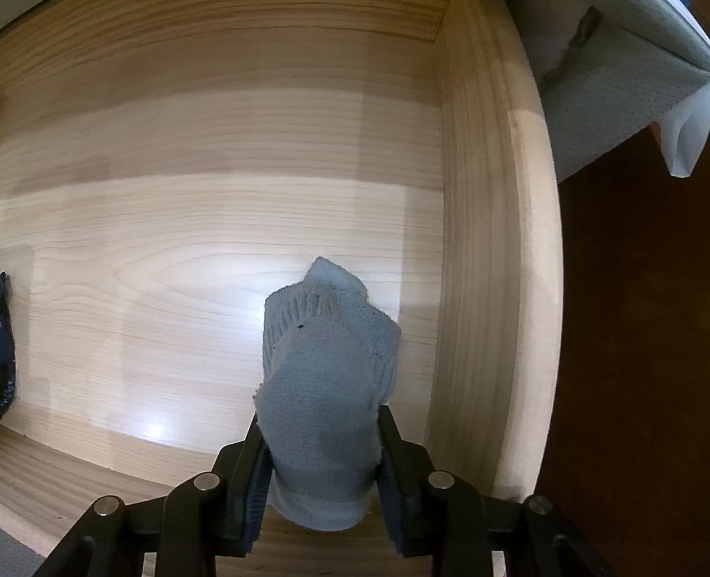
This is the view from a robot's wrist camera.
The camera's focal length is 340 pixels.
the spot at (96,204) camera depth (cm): 14.3
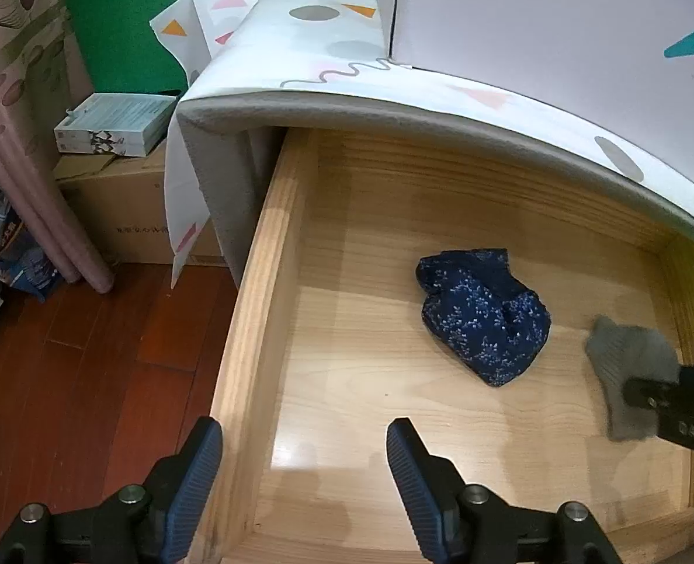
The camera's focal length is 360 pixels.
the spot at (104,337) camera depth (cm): 52.0
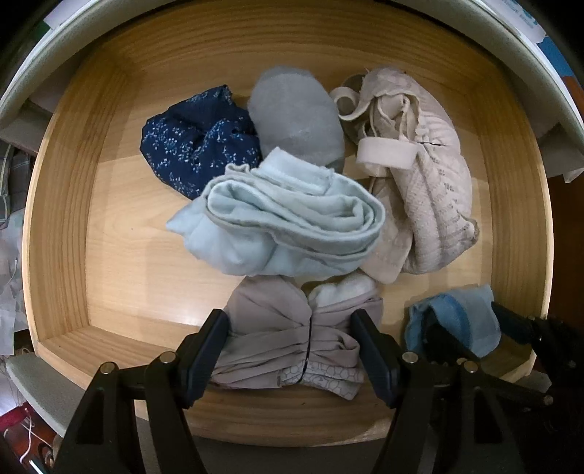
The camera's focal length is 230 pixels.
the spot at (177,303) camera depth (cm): 14.8
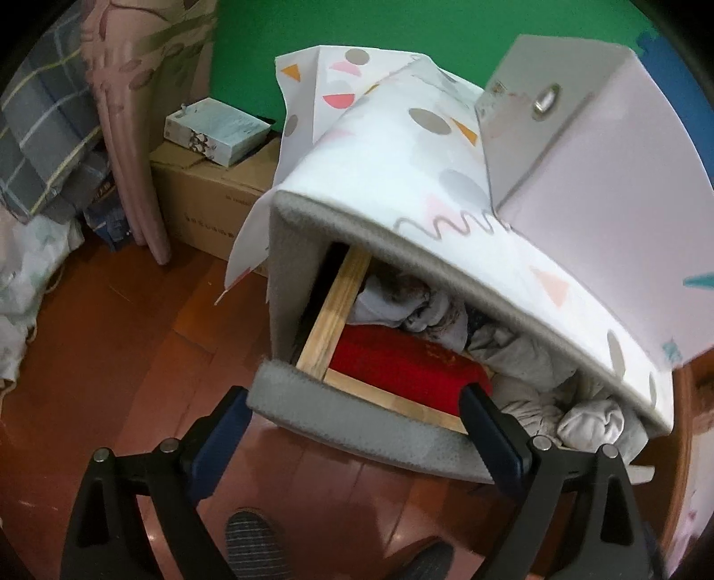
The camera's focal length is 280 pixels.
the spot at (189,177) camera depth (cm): 34.6
